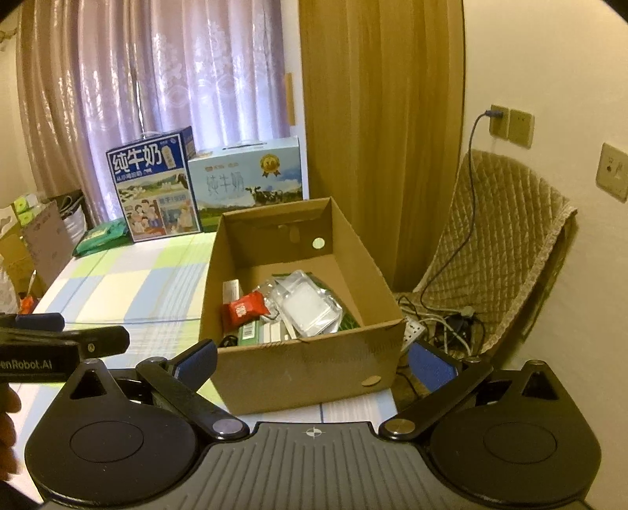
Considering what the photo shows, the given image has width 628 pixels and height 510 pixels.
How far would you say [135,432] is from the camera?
0.157 feet

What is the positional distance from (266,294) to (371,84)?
63.3 cm

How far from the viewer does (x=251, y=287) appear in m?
0.553

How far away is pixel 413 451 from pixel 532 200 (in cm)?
66.8

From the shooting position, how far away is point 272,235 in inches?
22.28

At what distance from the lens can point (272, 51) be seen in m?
1.194

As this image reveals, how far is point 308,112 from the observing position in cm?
71.9

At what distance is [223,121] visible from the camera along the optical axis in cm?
139.7

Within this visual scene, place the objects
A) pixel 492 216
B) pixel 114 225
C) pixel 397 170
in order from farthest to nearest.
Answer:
1. pixel 397 170
2. pixel 114 225
3. pixel 492 216

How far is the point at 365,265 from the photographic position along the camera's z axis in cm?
40.2

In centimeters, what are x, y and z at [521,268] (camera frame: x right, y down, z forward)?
(47.0, -0.6, 54.3)

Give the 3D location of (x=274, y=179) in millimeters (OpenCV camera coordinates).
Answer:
(-90, -219, 677)

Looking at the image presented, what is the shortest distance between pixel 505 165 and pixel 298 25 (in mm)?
639

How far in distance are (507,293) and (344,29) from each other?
2.590ft

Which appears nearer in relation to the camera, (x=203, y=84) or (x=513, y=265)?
(x=513, y=265)

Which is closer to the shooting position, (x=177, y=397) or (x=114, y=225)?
(x=177, y=397)

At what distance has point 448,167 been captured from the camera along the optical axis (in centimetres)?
85.4

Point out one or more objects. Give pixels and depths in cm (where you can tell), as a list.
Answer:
- clear pouch [310, 310]
- red packet [245, 310]: 38.5 cm
- green-and-white carton [251, 334]: 37.4 cm
